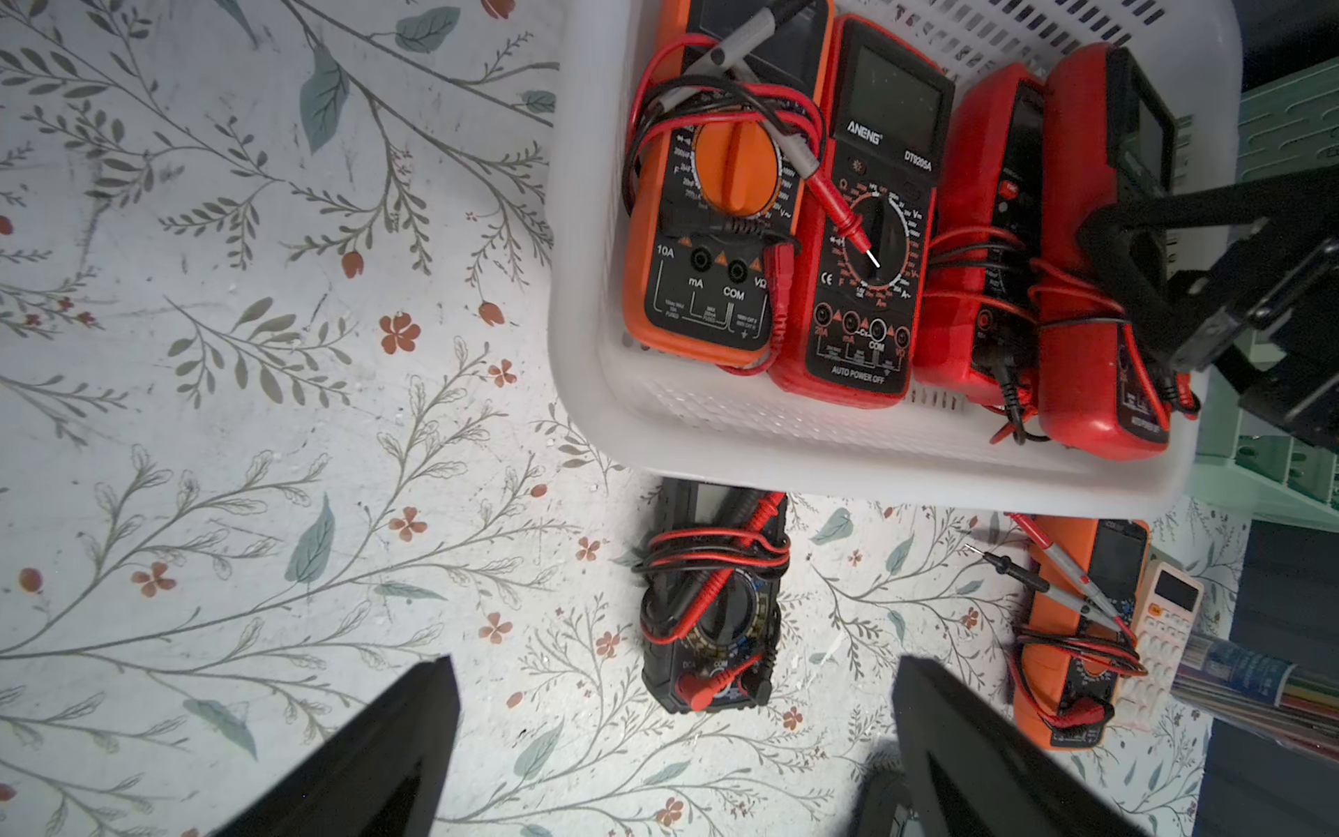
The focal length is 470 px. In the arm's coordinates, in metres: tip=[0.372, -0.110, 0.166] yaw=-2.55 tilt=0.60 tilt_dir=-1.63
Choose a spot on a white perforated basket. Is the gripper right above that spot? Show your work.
White perforated basket: pixel (681, 420)
Spot straight below the gripper: (553, 525)
Offset right in the picture ≈ 0.026 m
Offset up in the picture ≈ 0.049 m
Picture right, in the arm's axes = (cos(yaw), sin(yaw)) = (cos(-2.55), sin(-2.55)) = (-0.830, -0.558)
Picture up, in the arm's axes = (-sin(yaw), cos(yaw)) = (0.558, -0.830)
Move = offset right * picture right + offset up * picture up = 0.026 * (-0.830, -0.558) + 0.049 * (0.558, -0.830) = (0.006, -0.055) m
Target = tip + move = (0.372, -0.110) + (0.006, -0.055) = (0.378, -0.165) m
Length of the move = sqrt(0.006^2 + (-0.055)^2) = 0.055 m
Lined up (within 0.02 m)? 0.055 >= 0.02, so no
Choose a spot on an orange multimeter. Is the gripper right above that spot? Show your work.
Orange multimeter: pixel (1109, 545)
Spot straight below the gripper: (553, 525)
Offset right in the picture ≈ 0.395 m
Offset up in the picture ≈ -0.039 m
Picture right, in the arm's axes = (cos(yaw), sin(yaw)) = (cos(-2.55), sin(-2.55)) = (-0.830, -0.558)
Picture up, in the arm's axes = (-sin(yaw), cos(yaw)) = (0.558, -0.830)
Move = offset right * picture right + offset up * picture up = 0.395 * (-0.830, -0.558) + (-0.039) * (0.558, -0.830) = (-0.350, -0.188) m
Target = tip + move = (0.372, -0.110) + (-0.350, -0.188) = (0.022, -0.298) m
Length of the move = sqrt((-0.350)^2 + (-0.188)^2) = 0.397 m
Lined up (within 0.02 m)? 0.397 >= 0.02, so no
